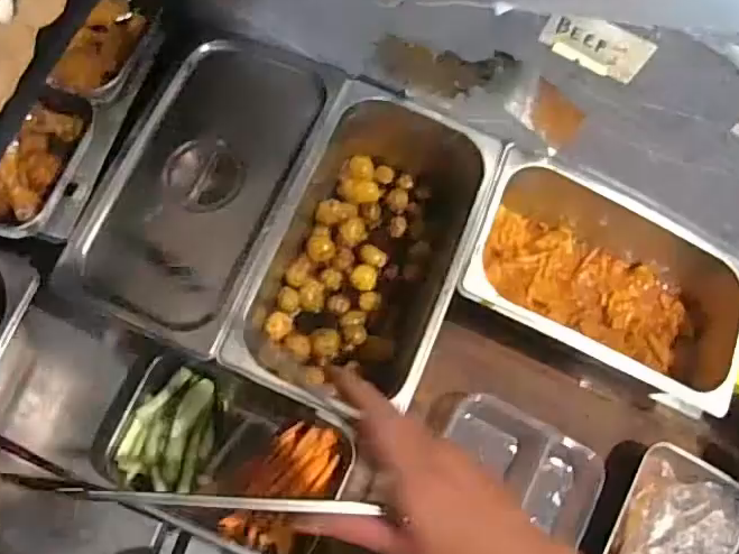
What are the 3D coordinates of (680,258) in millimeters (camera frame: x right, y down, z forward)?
(358, -27, 734)

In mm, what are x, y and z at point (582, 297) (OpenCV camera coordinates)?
(241, 20, 753)

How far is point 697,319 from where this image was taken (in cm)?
75.2

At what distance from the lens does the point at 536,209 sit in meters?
0.769

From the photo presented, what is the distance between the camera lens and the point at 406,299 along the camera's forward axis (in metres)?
0.727

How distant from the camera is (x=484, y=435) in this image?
682mm

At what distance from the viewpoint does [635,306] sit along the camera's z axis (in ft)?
2.511

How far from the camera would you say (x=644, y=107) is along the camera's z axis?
56.8 cm

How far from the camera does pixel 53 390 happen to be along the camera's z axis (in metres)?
0.696

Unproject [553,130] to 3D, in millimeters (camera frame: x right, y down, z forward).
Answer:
(189, -150, 673)

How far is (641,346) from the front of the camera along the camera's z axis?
0.737 meters

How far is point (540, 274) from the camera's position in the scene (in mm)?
762
